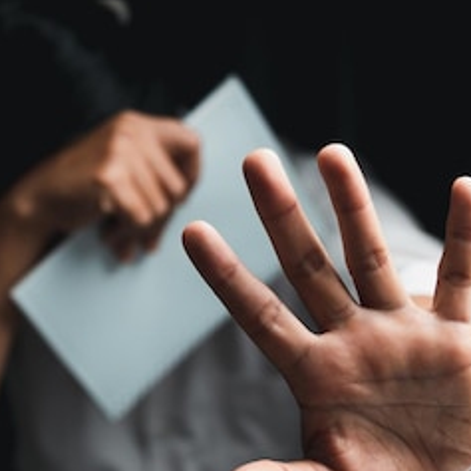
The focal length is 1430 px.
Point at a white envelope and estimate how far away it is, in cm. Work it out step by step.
Location: (163, 279)
Endpoints: (76, 374), (267, 124)
Span in the image = √((267 - 76)² + (374 - 124)²) = 315 px
Physical span ≈ 23.3 cm
Depth = focal length × physical span / span in the image = 1430 × 23.3 / 315 = 105.8 cm
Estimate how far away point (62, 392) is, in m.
1.336
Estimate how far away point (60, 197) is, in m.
1.075
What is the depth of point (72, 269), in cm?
104.0
